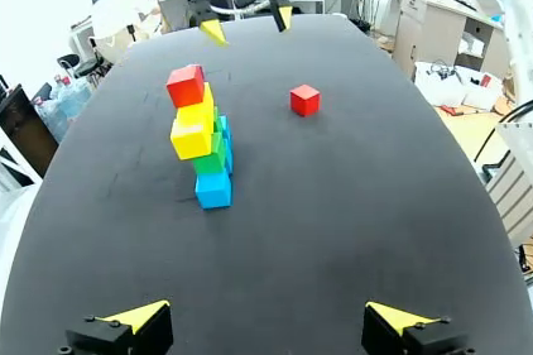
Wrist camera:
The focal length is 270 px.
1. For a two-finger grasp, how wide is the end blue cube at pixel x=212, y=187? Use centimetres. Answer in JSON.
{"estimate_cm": 3.5}
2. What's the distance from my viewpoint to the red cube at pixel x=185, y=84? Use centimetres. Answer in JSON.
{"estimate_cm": 22.5}
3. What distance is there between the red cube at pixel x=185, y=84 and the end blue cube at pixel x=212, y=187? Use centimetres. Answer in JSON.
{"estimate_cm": 10.7}
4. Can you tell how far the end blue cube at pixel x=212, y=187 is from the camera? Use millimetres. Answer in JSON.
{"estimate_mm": 261}
